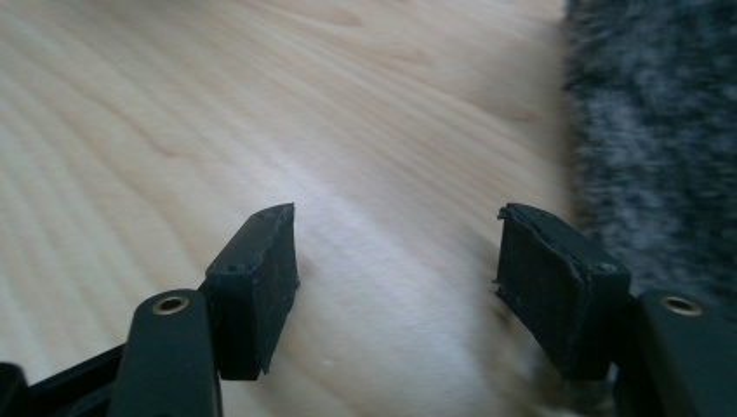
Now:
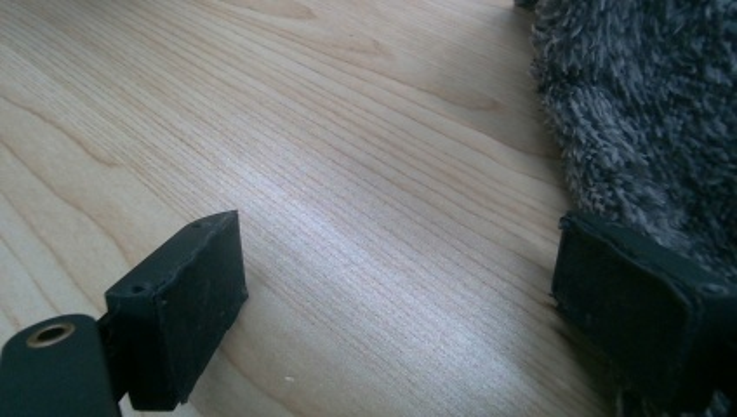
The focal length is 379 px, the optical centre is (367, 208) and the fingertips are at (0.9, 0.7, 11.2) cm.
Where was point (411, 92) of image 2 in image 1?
[450, 101]
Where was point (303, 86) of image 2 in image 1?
[348, 90]
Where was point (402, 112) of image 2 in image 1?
[441, 119]
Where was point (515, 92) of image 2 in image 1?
[552, 106]
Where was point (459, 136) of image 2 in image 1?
[496, 145]
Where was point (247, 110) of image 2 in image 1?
[295, 110]
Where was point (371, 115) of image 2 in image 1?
[411, 121]
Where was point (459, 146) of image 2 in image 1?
[495, 155]
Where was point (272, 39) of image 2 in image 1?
[320, 44]
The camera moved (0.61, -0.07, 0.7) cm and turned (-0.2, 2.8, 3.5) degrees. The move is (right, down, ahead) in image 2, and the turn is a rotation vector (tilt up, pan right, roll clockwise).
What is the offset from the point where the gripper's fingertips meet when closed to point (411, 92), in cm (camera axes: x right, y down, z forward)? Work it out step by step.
In image 1: (450, 101)
Lens distortion: small, but the shift is too small to rely on once the turn is undone
Estimated depth ≈ 13.5 cm
Right of the camera = (x − centre x) × depth ÷ focal length = (411 − 367) × 13.5 ÷ 379 = 1.6 cm
Down from the camera = (y − centre y) × depth ÷ focal length = (92 − 208) × 13.5 ÷ 379 = -4.1 cm
From the fingertips = (right, down, depth) − fingertips = (1.6, -4.1, 13.5) − (0.9, 0.7, 11.2) = (0.7, -4.8, 2.3) cm
Between the fingers? no
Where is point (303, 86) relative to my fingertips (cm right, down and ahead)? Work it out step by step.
In image 1: (348, 90)
Lens distortion: small
Without the rotation = (348, 90) rotated by (0.2, -2.8, -3.5) degrees = (322, 90)
Disparity in x = 322 − 303 = 19 px
Pixels from centre = 322 − 367 = -45 px
Depth = (focal length × move right − pixels from centre × move ahead) ÷ disparity = (379 × 0.61 − (-45) × 0.7) ÷ 19 = (231.19 − (-31.5)) ÷ 19 = 262.69 ÷ 19 = 13.8 cm
Right of the camera = (x − centre x) × depth ÷ focal length = (303 − 367) × 13.8 ÷ 379 = -2.3 cm
Down from the camera = (y − centre y) × depth ÷ focal length = (86 − 208) × 13.8 ÷ 379 = -4.4 cm
From the fingertips = (right, down, depth) − fingertips = (-2.3, -4.4, 13.8) − (0.9, 0.7, 11.2) = (-3.2, -5.1, 2.6) cm
Between the fingers? no
